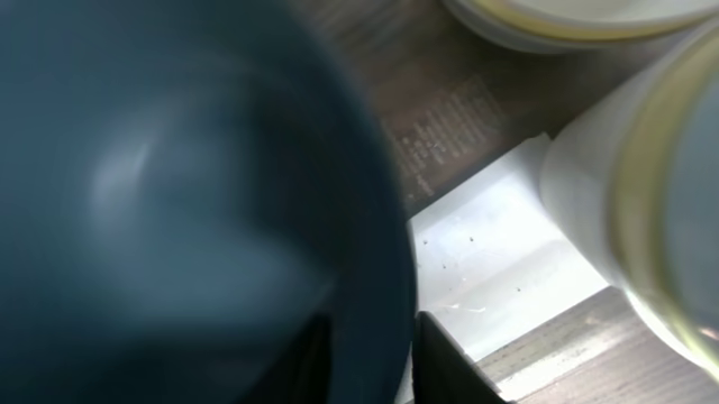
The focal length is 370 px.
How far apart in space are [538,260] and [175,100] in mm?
172

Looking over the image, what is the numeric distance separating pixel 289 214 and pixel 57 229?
0.101 metres

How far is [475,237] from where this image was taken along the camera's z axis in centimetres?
16.3

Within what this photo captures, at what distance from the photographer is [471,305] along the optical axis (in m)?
0.167

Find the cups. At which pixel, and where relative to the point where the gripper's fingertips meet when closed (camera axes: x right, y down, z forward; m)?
[651,192], offset (0.057, -0.036, -0.026)

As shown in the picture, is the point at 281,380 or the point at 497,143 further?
the point at 497,143

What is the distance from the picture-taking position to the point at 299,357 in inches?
3.17

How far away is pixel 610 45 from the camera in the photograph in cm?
9.5

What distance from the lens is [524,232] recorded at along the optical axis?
160 mm

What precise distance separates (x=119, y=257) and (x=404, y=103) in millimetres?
148

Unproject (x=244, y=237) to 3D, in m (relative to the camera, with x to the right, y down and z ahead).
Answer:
(-0.052, 0.016, 0.162)

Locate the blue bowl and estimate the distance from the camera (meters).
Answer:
(169, 192), 0.165 meters

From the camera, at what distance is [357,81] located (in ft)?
0.540

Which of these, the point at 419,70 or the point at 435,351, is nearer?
the point at 435,351

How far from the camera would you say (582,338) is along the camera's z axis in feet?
0.531

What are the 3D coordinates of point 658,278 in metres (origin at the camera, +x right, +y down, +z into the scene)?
(0.056, 0.014, 0.068)

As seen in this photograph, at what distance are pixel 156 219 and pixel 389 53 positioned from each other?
0.130 m

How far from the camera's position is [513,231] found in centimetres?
16.1
